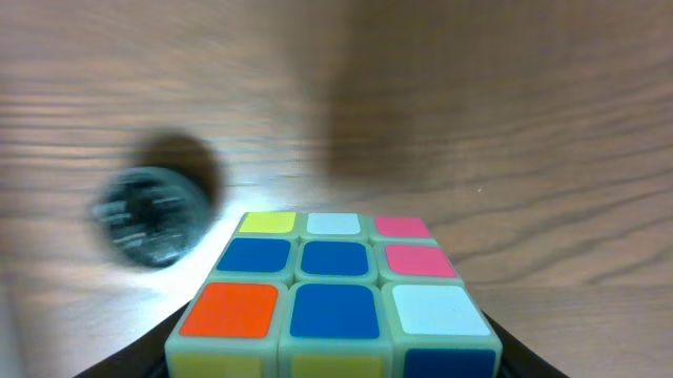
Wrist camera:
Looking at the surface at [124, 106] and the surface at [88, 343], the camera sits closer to the surface at [124, 106].
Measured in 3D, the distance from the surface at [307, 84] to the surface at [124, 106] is 91 mm.
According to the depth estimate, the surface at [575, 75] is 169 mm from the camera.
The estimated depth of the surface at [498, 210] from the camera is 187 mm.
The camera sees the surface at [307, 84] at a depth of 167 mm.
